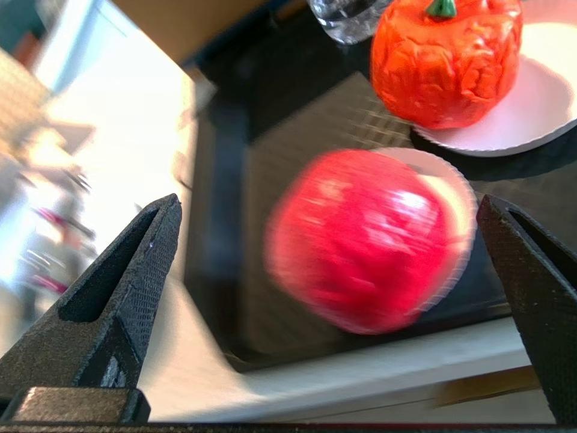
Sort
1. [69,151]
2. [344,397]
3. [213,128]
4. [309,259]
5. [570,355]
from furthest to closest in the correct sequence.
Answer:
[69,151]
[213,128]
[344,397]
[309,259]
[570,355]

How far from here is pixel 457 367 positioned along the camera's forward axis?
0.175m

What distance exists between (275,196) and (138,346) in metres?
0.205

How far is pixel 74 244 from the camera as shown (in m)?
0.311

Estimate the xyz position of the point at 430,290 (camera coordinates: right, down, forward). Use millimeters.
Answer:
(57, 30, 156)

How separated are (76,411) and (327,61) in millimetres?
316

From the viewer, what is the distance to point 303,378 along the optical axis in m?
0.211

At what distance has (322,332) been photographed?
21.4 centimetres

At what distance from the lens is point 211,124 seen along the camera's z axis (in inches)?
13.05

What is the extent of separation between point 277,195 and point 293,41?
169 millimetres

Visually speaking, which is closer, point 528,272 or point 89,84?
point 528,272

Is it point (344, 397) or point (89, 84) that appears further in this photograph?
point (89, 84)

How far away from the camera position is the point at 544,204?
7.05 inches

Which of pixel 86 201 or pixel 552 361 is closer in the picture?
pixel 552 361

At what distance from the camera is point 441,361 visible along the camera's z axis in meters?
0.176

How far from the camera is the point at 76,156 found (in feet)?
1.814

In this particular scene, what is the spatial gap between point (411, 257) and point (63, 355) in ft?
0.370

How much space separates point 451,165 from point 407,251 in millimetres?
96

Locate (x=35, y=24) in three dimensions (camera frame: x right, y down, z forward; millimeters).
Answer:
(-728, -552, 1130)

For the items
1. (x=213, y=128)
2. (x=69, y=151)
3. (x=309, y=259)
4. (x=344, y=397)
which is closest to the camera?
(x=309, y=259)

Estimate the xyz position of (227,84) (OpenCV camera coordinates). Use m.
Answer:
(-0.057, -0.123, 0.365)

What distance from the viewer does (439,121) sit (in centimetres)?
20.5

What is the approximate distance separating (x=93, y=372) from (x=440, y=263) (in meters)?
0.127
